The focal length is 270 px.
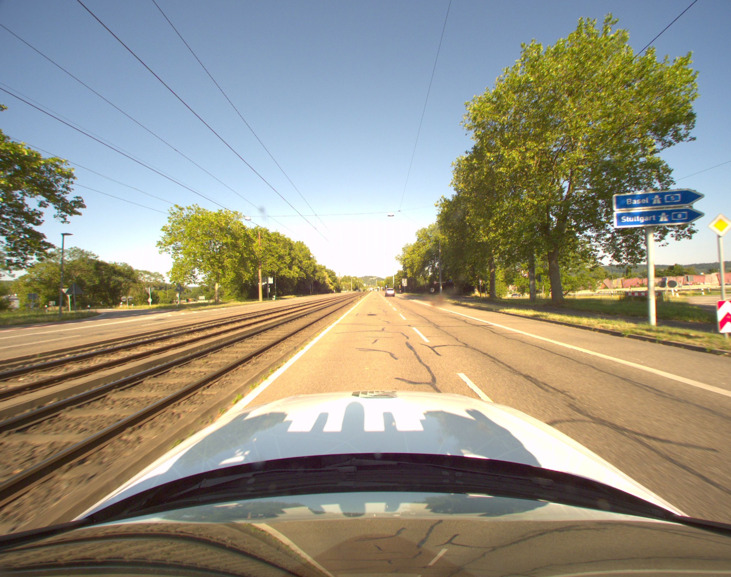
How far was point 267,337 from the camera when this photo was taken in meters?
9.99

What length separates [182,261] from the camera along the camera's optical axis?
34932 millimetres

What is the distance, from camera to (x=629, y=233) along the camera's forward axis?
16847 millimetres

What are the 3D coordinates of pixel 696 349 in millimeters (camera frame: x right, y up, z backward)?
(7687, -1455, -6456)

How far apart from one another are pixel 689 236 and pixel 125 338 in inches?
1254

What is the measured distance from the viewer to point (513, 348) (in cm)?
680

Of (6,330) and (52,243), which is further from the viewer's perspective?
(52,243)

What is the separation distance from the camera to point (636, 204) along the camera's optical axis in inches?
362

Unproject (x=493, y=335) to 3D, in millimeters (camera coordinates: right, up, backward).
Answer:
(3926, -1535, -8765)

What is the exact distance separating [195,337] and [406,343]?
7109mm

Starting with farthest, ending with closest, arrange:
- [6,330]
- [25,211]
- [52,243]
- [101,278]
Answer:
1. [101,278]
2. [52,243]
3. [25,211]
4. [6,330]

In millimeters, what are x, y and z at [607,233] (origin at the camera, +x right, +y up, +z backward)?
(15680, 3467, -18141)

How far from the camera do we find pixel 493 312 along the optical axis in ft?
55.3

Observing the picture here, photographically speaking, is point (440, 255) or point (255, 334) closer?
point (255, 334)

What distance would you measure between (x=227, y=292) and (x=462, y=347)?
67.7 meters

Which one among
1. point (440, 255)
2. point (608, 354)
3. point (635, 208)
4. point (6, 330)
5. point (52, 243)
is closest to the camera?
point (608, 354)

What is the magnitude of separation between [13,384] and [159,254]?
38.7 meters

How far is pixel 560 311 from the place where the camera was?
630 inches

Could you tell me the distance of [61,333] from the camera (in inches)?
475

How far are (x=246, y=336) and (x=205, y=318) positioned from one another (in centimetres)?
903

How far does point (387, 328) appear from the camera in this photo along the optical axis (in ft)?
34.2

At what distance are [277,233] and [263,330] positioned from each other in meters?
60.5
